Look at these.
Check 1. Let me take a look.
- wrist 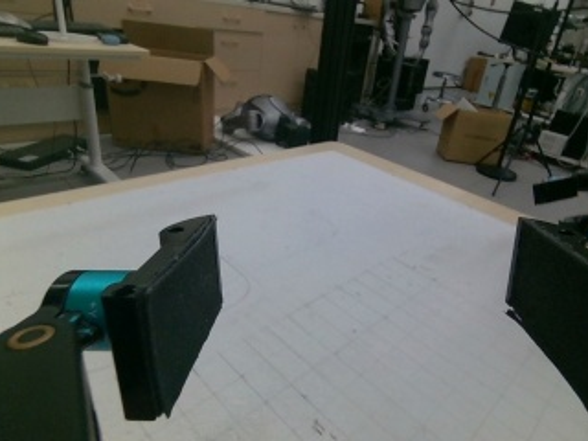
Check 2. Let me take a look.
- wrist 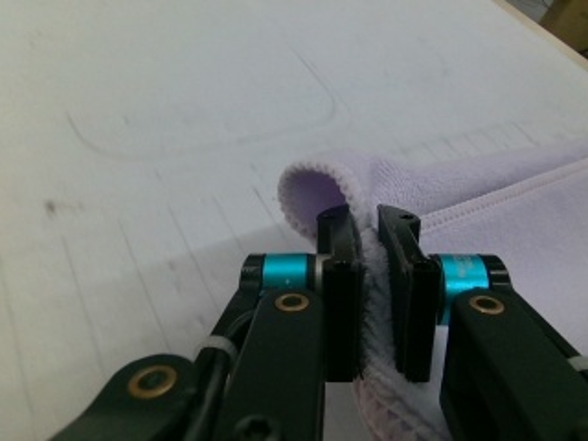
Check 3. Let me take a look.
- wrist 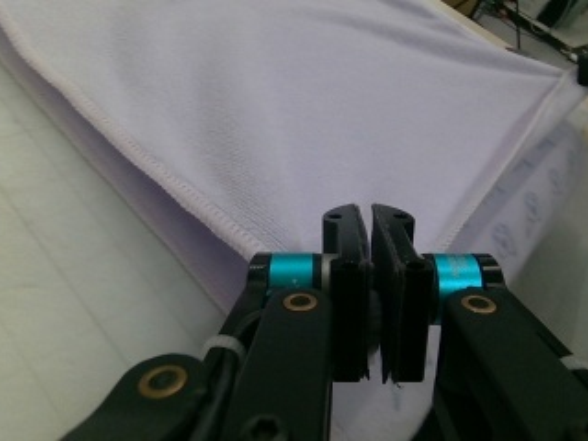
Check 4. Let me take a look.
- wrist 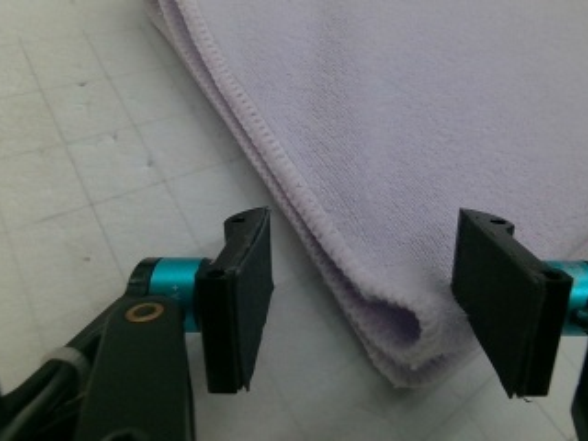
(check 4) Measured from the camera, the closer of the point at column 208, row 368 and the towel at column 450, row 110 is the point at column 208, row 368.
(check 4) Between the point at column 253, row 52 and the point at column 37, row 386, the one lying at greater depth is the point at column 253, row 52.
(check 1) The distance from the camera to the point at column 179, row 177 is 0.56 m.
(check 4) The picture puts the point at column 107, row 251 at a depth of 0.11 m.
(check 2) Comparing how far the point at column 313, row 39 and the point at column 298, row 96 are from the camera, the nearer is the point at column 298, row 96.
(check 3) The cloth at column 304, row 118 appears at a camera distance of 0.24 m.
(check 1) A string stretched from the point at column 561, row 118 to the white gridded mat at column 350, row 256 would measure 3.36 m.
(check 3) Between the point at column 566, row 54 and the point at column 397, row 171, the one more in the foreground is the point at column 397, row 171.
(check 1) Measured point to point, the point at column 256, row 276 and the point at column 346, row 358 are 0.11 m apart.
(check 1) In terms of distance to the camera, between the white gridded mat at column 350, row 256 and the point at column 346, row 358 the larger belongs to the white gridded mat at column 350, row 256.
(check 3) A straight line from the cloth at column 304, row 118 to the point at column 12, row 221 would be 0.16 m long.
